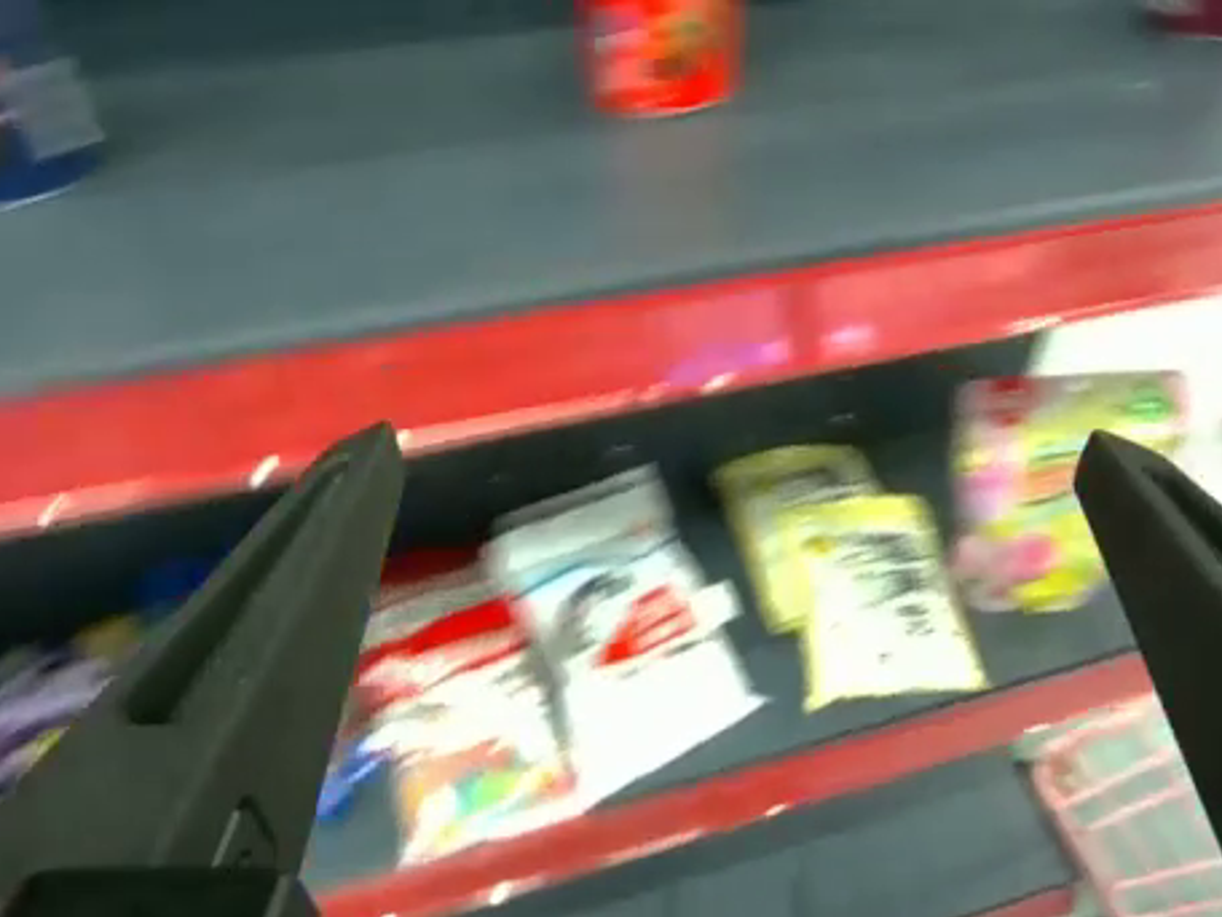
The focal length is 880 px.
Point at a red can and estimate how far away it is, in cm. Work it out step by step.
Position in the image: (660, 41)
Edge pixels: (588, 58), (738, 58)
Size in pixels = 738 - 588 = 150 px
True size ~ 7.4 cm
Depth = focal length * true size / size in pixels = 880 * 7.4 / 150 = 43.4 cm
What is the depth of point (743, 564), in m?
0.756
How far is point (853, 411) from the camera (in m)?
0.831
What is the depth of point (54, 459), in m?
0.286
